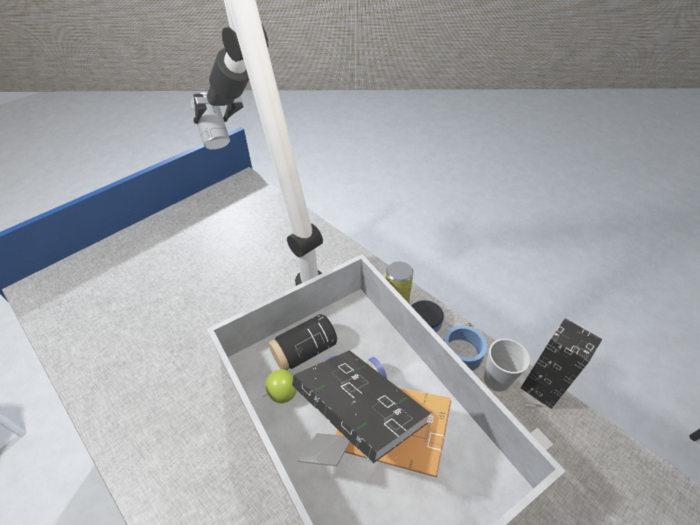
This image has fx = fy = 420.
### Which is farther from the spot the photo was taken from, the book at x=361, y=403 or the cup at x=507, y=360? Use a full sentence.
Comparing the cup at x=507, y=360 and the book at x=361, y=403, the more distant object is the cup.

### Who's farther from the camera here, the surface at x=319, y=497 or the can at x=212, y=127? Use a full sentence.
Ranking the surface at x=319, y=497 and the can at x=212, y=127 by depth, the farther comes out as the can at x=212, y=127.

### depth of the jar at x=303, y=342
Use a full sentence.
Looking through the camera, the jar at x=303, y=342 is about 92.3 cm away.

